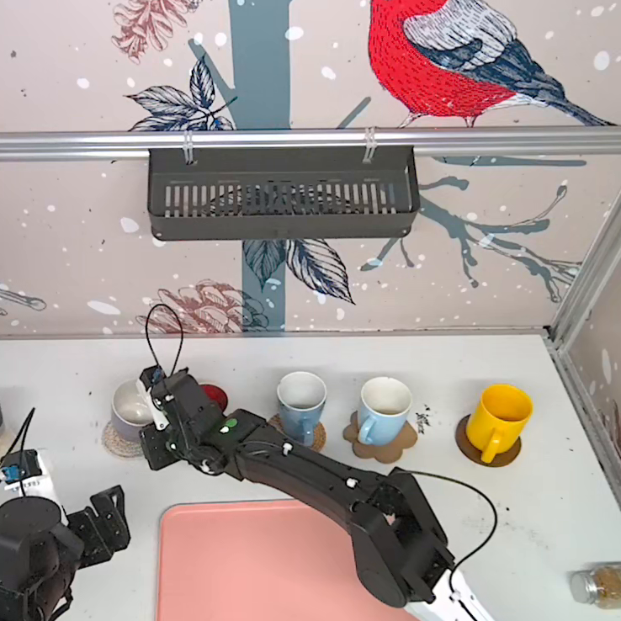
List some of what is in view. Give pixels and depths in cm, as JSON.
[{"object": "clear jar with grains", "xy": [607, 585], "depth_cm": 85.5}]
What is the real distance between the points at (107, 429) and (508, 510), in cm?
68.8
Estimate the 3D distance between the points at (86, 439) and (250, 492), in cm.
43.8
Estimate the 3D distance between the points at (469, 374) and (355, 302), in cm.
26.0
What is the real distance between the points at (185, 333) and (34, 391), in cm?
32.2
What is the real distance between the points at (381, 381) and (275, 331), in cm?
32.1
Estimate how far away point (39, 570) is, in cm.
54.9
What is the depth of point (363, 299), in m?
1.225
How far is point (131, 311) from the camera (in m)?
1.235
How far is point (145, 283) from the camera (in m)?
1.188
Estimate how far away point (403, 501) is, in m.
0.645
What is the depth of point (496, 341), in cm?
122.3
